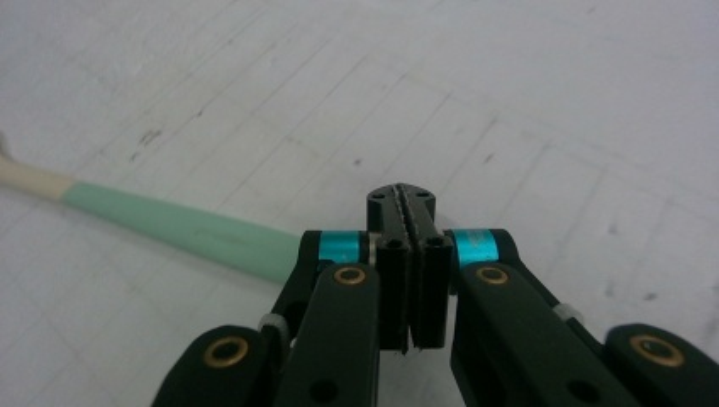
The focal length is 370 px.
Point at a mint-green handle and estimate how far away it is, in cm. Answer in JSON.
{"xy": [253, 248], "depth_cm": 11.6}
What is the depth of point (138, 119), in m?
0.145
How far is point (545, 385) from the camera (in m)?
0.046
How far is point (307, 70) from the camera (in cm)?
14.8
